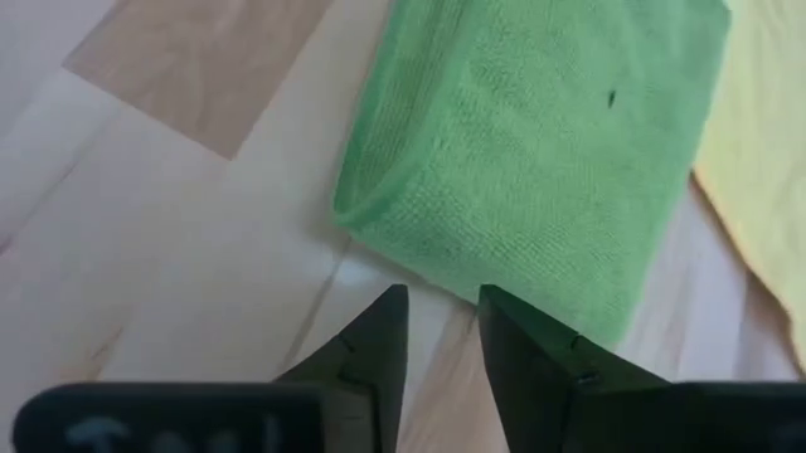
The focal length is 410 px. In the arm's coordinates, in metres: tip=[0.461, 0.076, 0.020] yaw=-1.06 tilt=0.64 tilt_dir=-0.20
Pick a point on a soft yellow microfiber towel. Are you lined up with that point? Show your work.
Soft yellow microfiber towel: at (751, 157)
Where the gripper would land if it went straight down: (395, 293)
Offset right in the picture ≈ 0.232 m
Offset up in the picture ≈ 0.075 m
Picture right, in the arm's axes = (cos(yaw), sin(yaw)) = (cos(-1.06), sin(-1.06)) = (0.489, -0.872)
Picture up, in the arm's axes = (-sin(yaw), cos(yaw)) = (0.872, 0.489)
Move = offset right × picture right + offset up × picture up = 0.232 × (0.489, -0.872) + 0.075 × (0.872, 0.489) = (0.179, -0.166) m
New position = tip + move = (0.461, 0.076) + (0.179, -0.166) = (0.640, -0.090) m
Distance to move = √(0.179² + (-0.166)²) = 0.244 m
Lined up (within 0.02 m)? 0.244 ≥ 0.02, so no
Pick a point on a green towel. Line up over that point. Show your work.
Green towel: at (535, 101)
Where the gripper would land if it went straight down: (395, 293)
Offset right in the picture ≈ 0.039 m
Offset up in the picture ≈ 0.064 m
Picture right, in the arm's axes = (cos(yaw), sin(yaw)) = (cos(-1.06), sin(-1.06)) = (0.489, -0.872)
Picture up, in the arm's axes = (-sin(yaw), cos(yaw)) = (0.872, 0.489)
Move = offset right × picture right + offset up × picture up = 0.039 × (0.489, -0.872) + 0.064 × (0.872, 0.489) = (0.075, -0.003) m
New position = tip + move = (0.461, 0.076) + (0.075, -0.003) = (0.536, 0.073) m
Distance to move = √(0.075² + (-0.003)²) = 0.075 m
Already lined up (within 0.02 m)? 0.075 ≥ 0.02, so no
